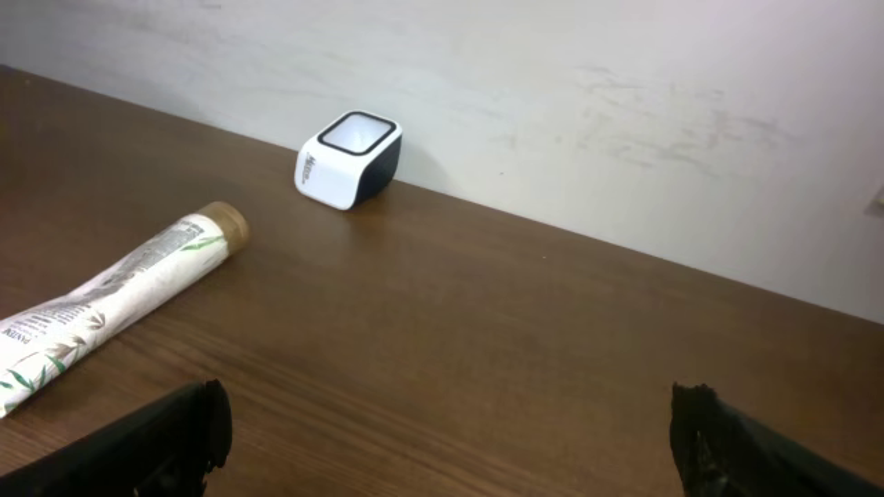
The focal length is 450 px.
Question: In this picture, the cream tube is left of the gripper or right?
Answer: left

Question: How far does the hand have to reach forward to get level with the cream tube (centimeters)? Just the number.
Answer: 15.0

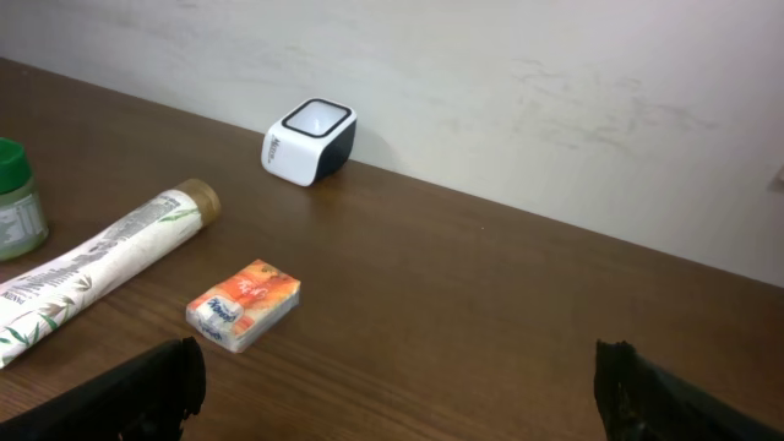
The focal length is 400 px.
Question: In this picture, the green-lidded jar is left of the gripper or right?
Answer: left

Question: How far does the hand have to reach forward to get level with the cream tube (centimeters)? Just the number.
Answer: 15.4

